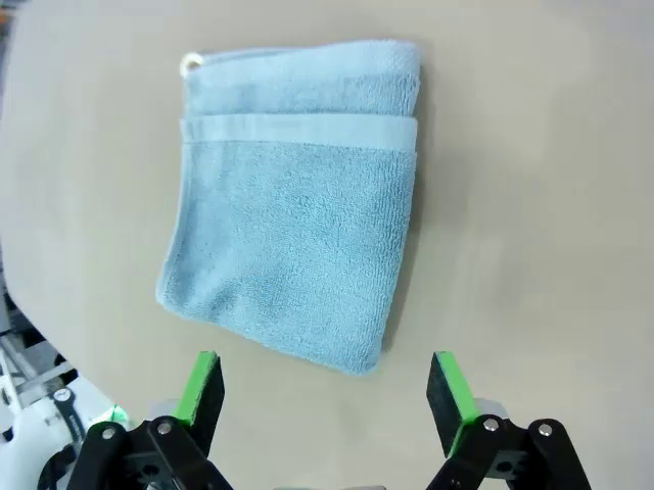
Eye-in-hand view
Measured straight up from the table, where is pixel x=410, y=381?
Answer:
0 mm
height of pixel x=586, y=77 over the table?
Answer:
0 mm
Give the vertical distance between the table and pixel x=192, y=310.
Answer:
24 mm
